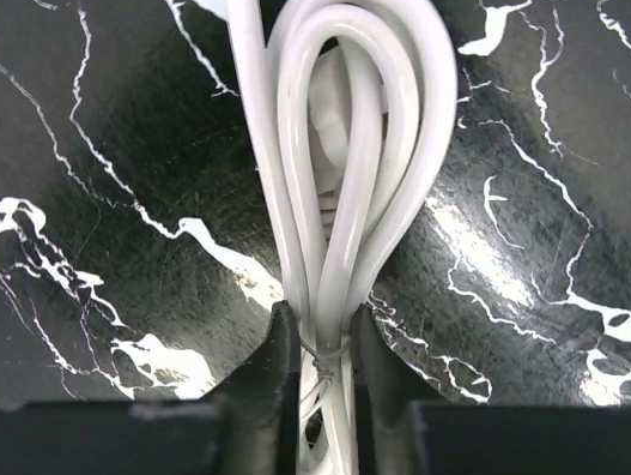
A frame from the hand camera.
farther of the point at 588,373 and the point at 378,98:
point at 588,373
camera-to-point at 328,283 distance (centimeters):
13.4
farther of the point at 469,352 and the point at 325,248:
point at 469,352
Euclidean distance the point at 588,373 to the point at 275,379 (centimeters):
13.6
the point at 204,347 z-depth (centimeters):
18.1
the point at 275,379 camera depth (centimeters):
8.8
